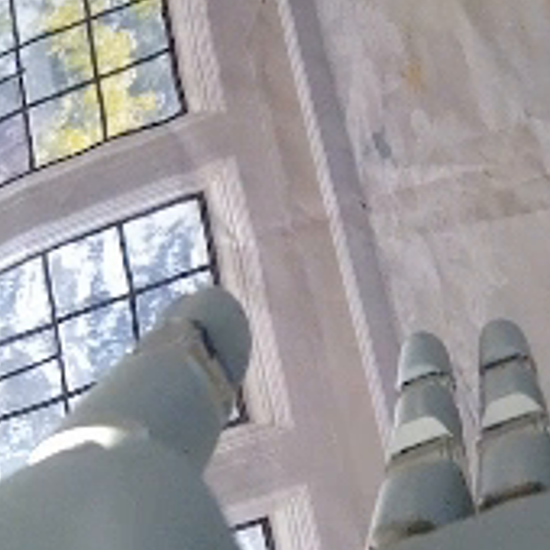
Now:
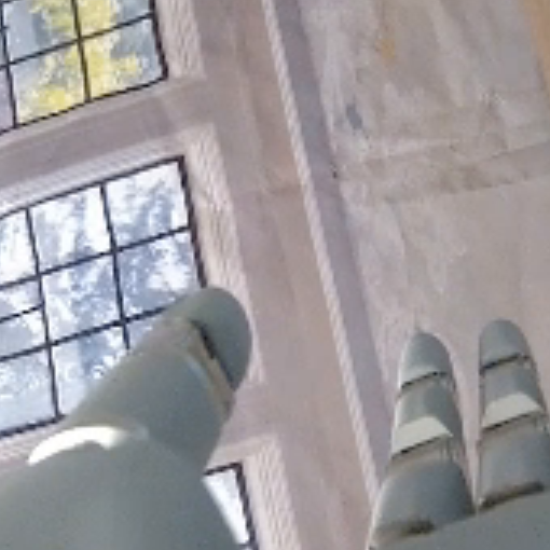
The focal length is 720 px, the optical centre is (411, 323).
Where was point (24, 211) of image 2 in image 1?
[41, 257]
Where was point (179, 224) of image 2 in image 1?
[200, 263]
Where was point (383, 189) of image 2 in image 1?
[414, 219]
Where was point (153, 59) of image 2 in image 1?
[172, 95]
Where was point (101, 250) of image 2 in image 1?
[119, 294]
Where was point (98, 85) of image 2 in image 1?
[116, 124]
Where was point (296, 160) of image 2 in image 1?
[321, 192]
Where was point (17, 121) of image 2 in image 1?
[34, 164]
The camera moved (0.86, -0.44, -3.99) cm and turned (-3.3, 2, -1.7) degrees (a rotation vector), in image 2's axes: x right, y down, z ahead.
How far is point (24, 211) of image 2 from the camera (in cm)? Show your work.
Same point in image 1: (41, 257)
Lens distortion: small, but non-square pixels can throw off triangulation
Depth ~ 59.4 cm
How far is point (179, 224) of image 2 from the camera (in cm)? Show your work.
Same point in image 1: (200, 263)
Lens distortion: small, but non-square pixels can throw off triangulation
Depth ~ 57.1 cm
